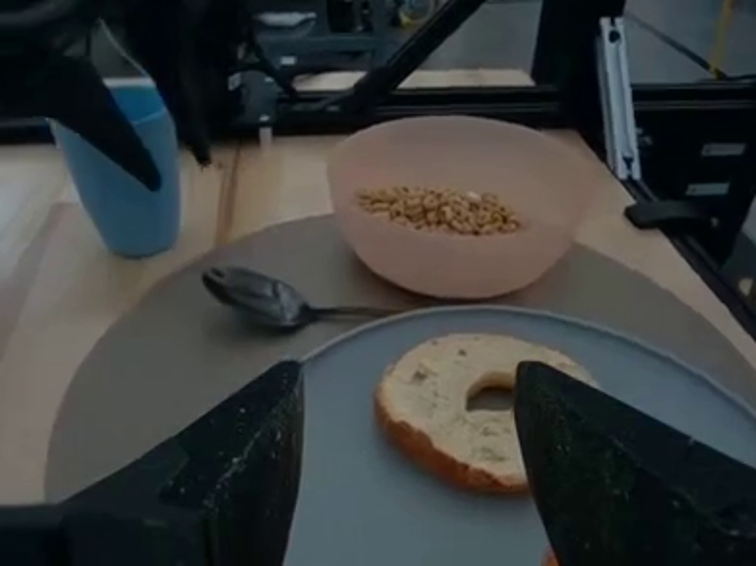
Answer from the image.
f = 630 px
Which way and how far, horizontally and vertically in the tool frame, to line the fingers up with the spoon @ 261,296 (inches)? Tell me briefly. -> The gripper should go 2.8 in left and 3.1 in down.
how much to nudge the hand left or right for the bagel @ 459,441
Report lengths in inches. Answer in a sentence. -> To line the gripper up with the bagel @ 459,441, it needs to move 1.3 in right.
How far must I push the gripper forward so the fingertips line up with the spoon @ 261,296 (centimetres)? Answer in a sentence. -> To be level with the spoon @ 261,296, the gripper must still advance 25.4 cm.
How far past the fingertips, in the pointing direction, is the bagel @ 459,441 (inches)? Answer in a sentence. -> The remaining forward travel before the fingers are even with the bagel @ 459,441 is 5.7 in.
